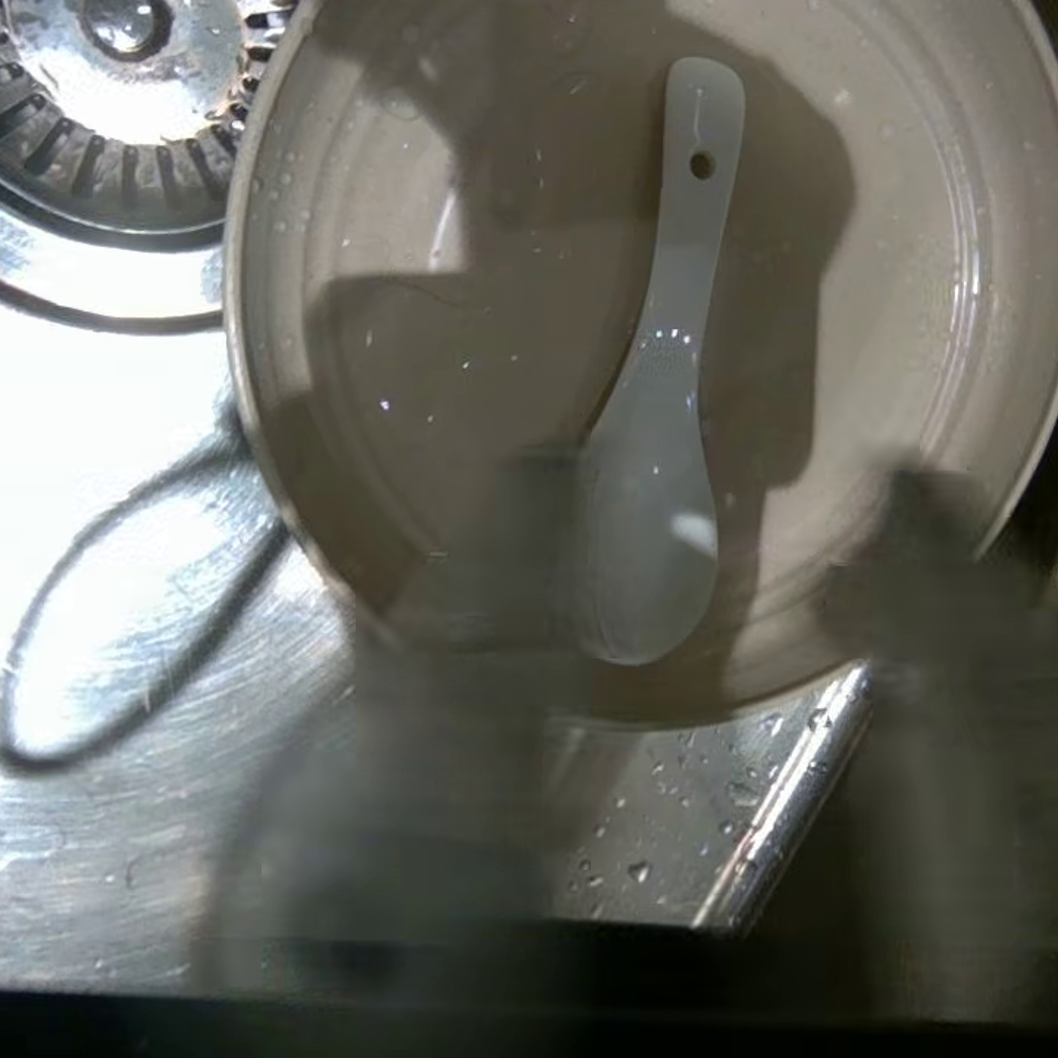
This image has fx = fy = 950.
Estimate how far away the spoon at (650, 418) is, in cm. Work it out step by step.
Real size ≈ 14.1 cm
Edges: (633, 664), (675, 63)
Size in pixels = √((675 - 633)² + (664 - 63)²) = 602 px
Distance from the camera = focal length × real size / size in pixels = 950 × 14.1 / 602 = 22.3 cm
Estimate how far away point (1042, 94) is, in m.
0.223
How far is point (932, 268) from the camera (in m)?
0.245
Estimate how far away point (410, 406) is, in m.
0.217
